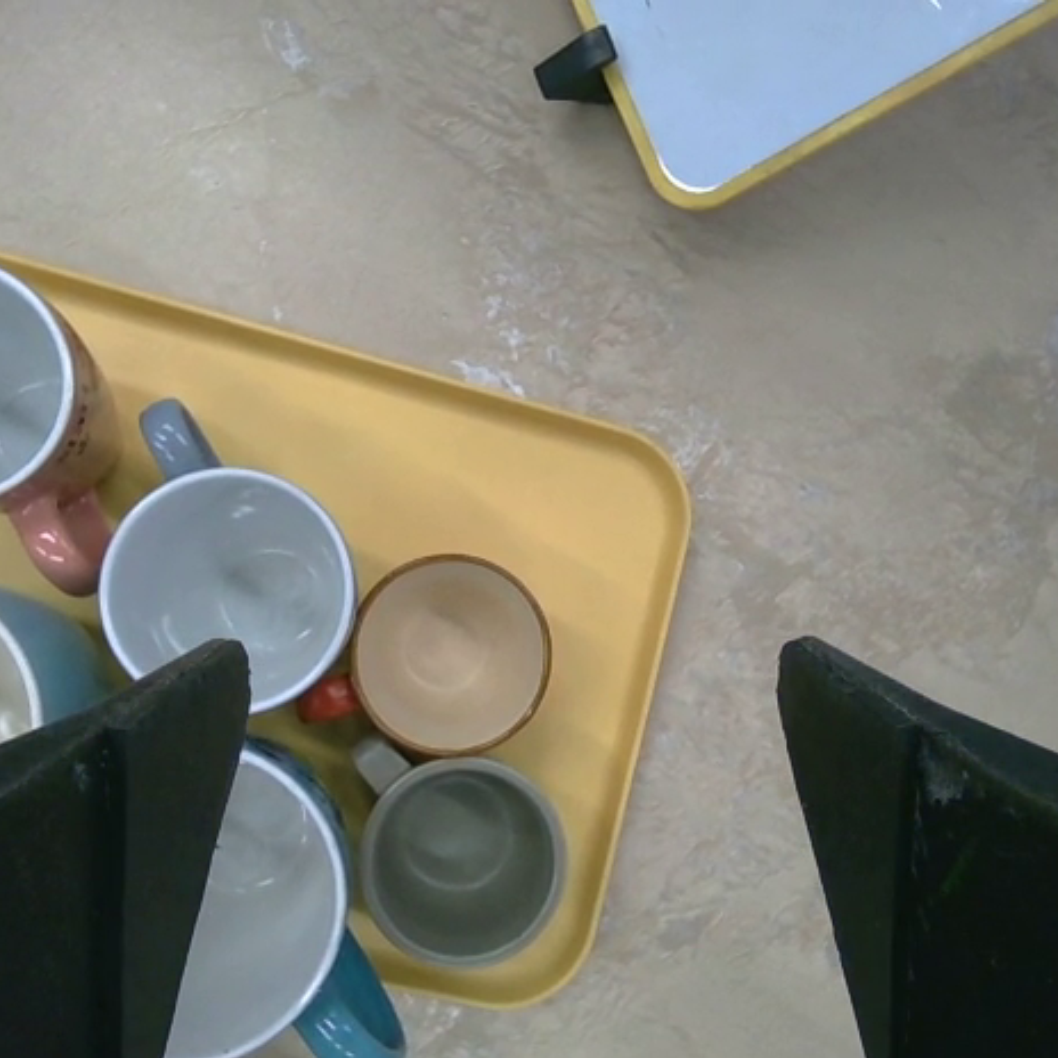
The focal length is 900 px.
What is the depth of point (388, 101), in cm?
35.3
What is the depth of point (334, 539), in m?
0.251
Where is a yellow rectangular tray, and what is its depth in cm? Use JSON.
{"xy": [639, 489], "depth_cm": 35.4}
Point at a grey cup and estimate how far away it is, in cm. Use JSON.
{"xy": [461, 863], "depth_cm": 32.9}
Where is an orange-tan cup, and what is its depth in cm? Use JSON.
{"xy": [448, 657], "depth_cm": 33.5}
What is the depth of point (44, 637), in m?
0.242
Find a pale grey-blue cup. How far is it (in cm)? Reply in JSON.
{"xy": [226, 589], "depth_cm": 28.9}
